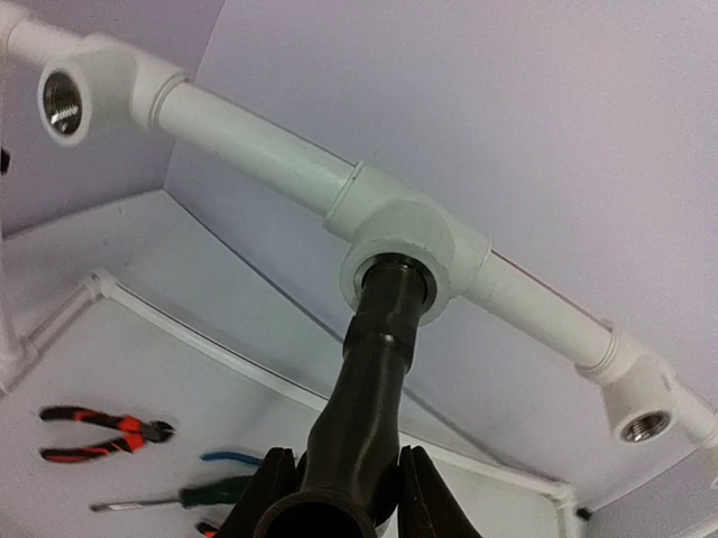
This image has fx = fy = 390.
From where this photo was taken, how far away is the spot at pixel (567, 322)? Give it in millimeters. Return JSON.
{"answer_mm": 156}
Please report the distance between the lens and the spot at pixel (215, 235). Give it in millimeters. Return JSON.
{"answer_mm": 726}
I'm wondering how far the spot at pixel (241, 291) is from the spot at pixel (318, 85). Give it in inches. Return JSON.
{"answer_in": 14.0}
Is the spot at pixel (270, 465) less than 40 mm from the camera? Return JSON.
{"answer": false}
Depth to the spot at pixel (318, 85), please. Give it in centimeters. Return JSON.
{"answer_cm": 53.3}
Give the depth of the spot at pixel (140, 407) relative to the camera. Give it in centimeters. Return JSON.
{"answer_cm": 39.6}
